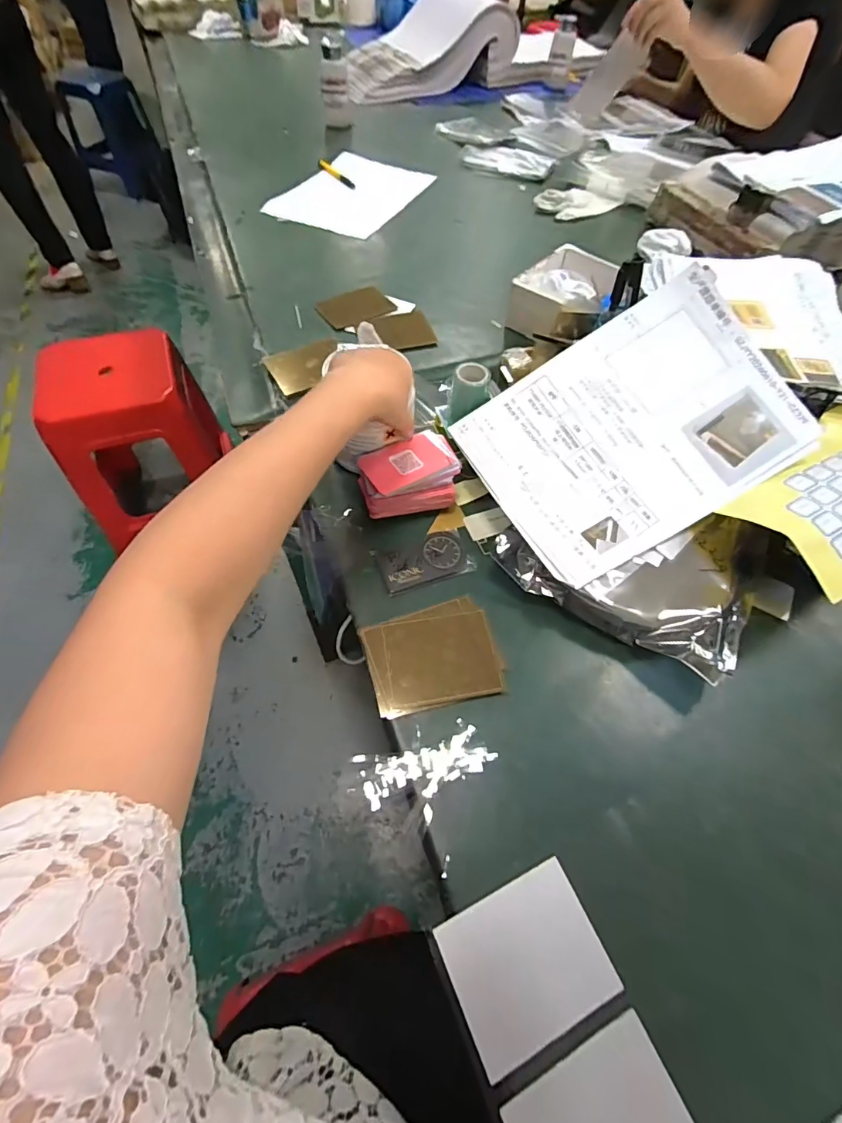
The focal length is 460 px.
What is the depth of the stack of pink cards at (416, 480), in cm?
48.3
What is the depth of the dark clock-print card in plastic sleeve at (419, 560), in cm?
46.2
